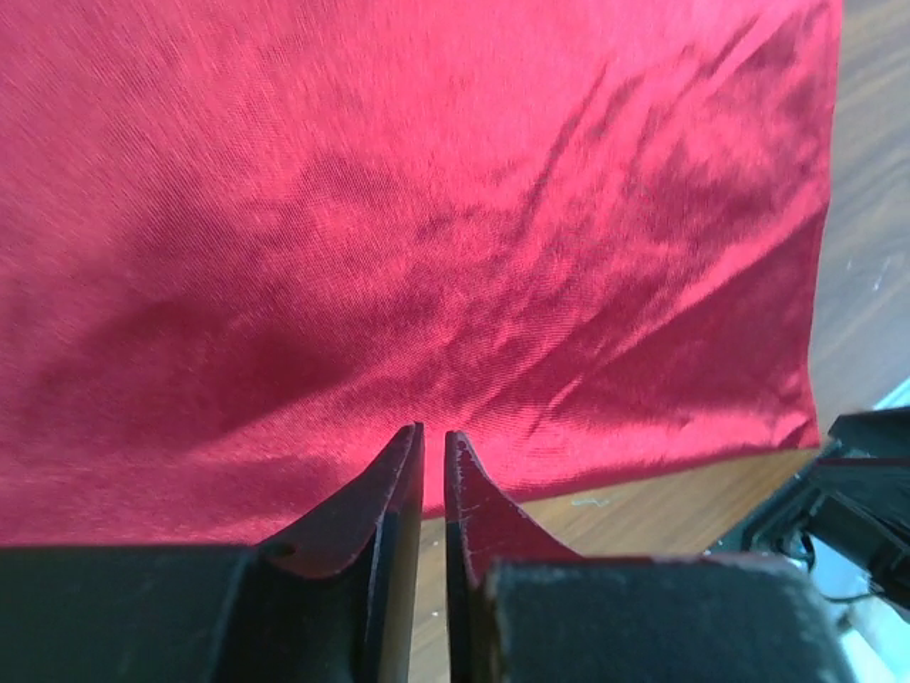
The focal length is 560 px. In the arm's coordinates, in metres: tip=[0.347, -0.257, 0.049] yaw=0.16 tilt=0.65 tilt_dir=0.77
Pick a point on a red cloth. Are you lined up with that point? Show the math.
Red cloth: at (304, 228)
Spot straight below the gripper: (382, 383)
Error right in the image ≈ -0.018 m
Error up in the image ≈ 0.052 m
Image right, in the arm's axes = (cos(yaw), sin(yaw)) = (cos(0.16), sin(0.16)) = (0.987, 0.159)
Image up, in the arm's axes = (-sin(yaw), cos(yaw)) = (-0.159, 0.987)
Move = error right · image right + error up · image up = -0.018 · (0.987, 0.159) + 0.052 · (-0.159, 0.987) = (-0.026, 0.048) m
New position = tip + move = (0.347, -0.257) + (-0.026, 0.048) = (0.321, -0.209) m
Distance to move = √((-0.026)² + 0.048²) = 0.055 m
Lined up (within 0.02 m)? 0.055 ≥ 0.02, so no
